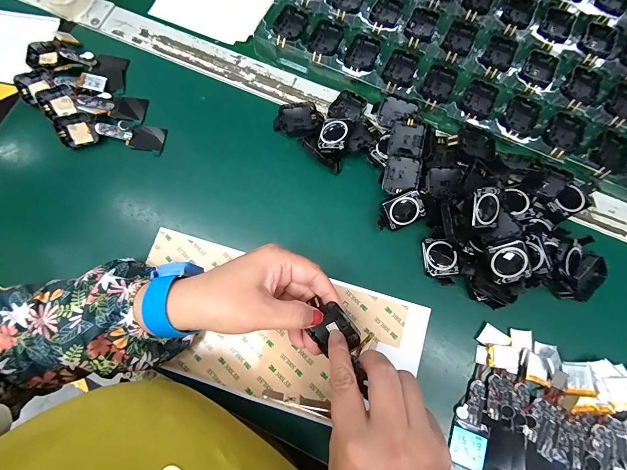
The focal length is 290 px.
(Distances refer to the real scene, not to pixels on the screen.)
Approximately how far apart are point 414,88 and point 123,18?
0.364 meters

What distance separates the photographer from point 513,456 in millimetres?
242

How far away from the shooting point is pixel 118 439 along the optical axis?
16.4 centimetres

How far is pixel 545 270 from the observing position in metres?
0.258

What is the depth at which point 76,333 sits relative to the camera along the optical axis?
0.209 meters

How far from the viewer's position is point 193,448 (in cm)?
17.6

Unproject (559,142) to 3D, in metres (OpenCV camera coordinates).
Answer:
(0.256, -0.096, 0.302)

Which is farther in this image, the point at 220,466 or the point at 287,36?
the point at 287,36

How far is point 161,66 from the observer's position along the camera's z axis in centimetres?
33.8

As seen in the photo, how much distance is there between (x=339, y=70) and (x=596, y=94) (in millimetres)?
280

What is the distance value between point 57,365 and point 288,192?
0.238 meters

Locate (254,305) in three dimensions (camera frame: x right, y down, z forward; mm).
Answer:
(-39, 47, 194)

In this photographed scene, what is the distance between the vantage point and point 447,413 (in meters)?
0.259

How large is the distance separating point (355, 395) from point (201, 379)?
159mm

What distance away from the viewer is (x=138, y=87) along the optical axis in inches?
13.21

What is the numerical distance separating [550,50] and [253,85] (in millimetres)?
338

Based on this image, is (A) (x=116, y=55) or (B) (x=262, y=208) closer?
(B) (x=262, y=208)

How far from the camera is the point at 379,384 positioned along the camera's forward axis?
182 mm

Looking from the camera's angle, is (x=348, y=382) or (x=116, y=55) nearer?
(x=348, y=382)

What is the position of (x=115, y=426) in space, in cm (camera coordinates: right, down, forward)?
(-11.5, 11.1, 16.9)

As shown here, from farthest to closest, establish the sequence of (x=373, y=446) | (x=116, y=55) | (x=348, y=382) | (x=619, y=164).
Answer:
1. (x=116, y=55)
2. (x=619, y=164)
3. (x=348, y=382)
4. (x=373, y=446)

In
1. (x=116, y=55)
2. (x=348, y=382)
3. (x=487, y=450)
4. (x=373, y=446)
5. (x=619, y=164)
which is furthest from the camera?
(x=116, y=55)

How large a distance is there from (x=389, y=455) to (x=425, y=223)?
0.203 metres
